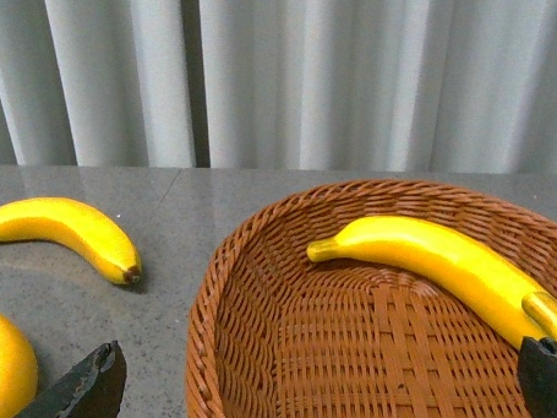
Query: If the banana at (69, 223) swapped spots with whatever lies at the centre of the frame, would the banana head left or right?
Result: Right.
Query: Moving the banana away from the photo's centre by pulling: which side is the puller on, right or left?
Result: Left.
